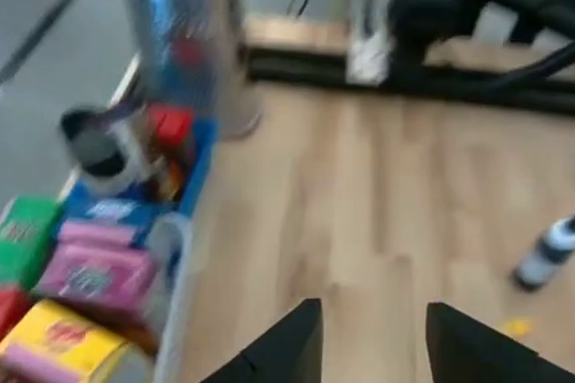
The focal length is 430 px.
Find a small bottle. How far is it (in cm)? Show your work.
Position in the image: (562, 240)
Edges: (539, 237), (564, 261)
Size in the image = √((564 − 539)² + (261 − 237)²) = 35 px
Actual size ≈ 3.2 cm
Distance from the camera = focal length × actual size ÷ size in the image = 430 × 3.2 ÷ 35 = 39.3 cm
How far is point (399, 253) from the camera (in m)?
0.486
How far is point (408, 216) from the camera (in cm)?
51.8
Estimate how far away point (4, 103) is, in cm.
177.0
